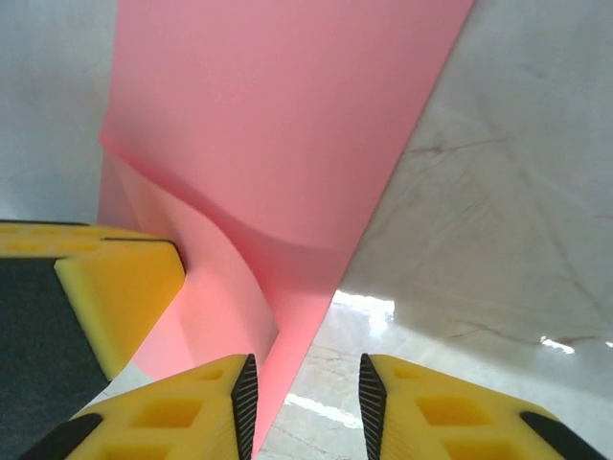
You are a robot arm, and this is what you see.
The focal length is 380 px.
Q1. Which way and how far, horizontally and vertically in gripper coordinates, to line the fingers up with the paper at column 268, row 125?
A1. Left 1.1 cm and up 5.3 cm

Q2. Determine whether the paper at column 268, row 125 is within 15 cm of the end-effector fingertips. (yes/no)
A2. Yes

